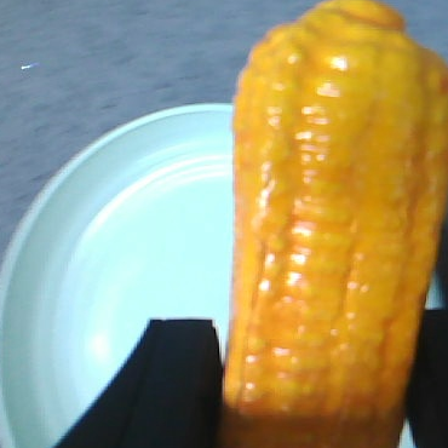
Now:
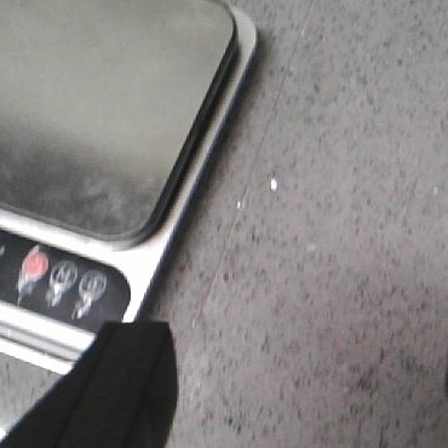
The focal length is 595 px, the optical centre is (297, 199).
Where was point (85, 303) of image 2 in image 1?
out of view
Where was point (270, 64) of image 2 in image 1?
out of view
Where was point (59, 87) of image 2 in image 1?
out of view
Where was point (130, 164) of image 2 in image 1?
out of view
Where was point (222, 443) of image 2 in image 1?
out of view
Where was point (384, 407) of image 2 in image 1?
out of view
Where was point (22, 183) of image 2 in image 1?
out of view
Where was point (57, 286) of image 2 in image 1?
out of view
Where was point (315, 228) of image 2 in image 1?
out of view
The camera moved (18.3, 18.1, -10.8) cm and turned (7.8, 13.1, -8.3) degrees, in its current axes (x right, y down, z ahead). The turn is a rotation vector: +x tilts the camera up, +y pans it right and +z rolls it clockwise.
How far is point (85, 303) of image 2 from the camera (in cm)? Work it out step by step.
Match in image 1: out of view, so can't triangulate
Estimated depth: about 26.8 cm
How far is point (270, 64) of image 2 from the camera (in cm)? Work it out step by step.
Match in image 1: out of view, so can't triangulate
Estimated depth: about 33.8 cm
